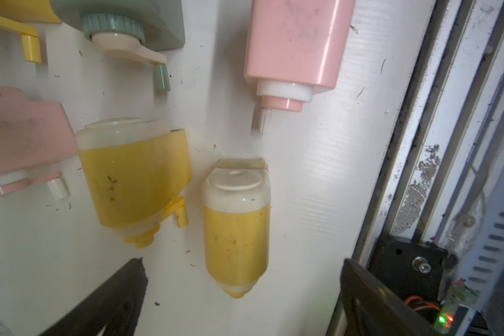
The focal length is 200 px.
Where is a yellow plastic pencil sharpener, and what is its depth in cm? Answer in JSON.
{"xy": [236, 226], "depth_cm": 11.6}
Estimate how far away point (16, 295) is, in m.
0.256
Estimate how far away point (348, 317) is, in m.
0.085
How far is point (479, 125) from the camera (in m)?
0.171
